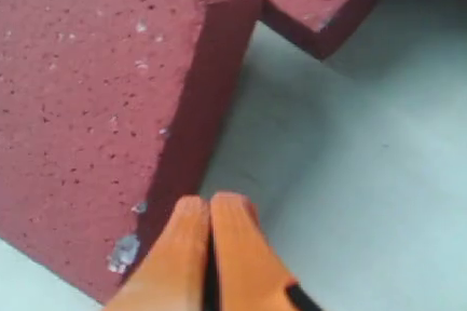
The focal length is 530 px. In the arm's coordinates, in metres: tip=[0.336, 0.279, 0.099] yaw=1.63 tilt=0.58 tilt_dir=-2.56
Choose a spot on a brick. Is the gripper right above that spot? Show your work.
Brick: at (73, 54)
Going straight down, the gripper lands at: (291, 205)
Offset right in the image ≈ -0.058 m
Offset up in the image ≈ 0.052 m
Image right, in the arm's axes = (cos(yaw), sin(yaw)) = (cos(1.63), sin(1.63)) = (-0.059, 0.998)
Image up, in the arm's axes = (-sin(yaw), cos(yaw)) = (-0.998, -0.059)
Move = offset right × image right + offset up × image up = -0.058 × (-0.059, 0.998) + 0.052 × (-0.998, -0.059) = (-0.048, -0.061) m
New position = tip + move = (0.336, 0.279) + (-0.048, -0.061) = (0.288, 0.218) m
Distance to move = √((-0.048)² + (-0.061)²) = 0.078 m
Lined up (within 0.02 m)? 0.078 ≥ 0.02, so no
